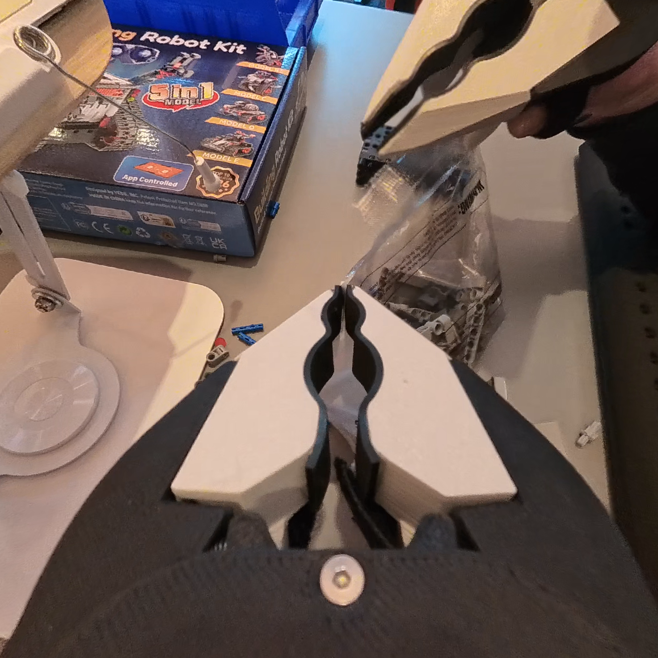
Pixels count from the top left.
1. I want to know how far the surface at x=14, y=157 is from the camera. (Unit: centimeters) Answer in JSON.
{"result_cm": 14.2}
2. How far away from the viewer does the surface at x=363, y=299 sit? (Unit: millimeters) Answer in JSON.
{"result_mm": 121}
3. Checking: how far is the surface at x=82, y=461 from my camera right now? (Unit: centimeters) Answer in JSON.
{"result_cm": 23.2}
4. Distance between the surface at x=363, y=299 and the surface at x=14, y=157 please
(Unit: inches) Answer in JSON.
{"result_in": 5.6}
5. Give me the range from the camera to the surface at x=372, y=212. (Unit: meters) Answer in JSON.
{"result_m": 0.161}
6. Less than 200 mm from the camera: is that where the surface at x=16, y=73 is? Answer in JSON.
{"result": true}
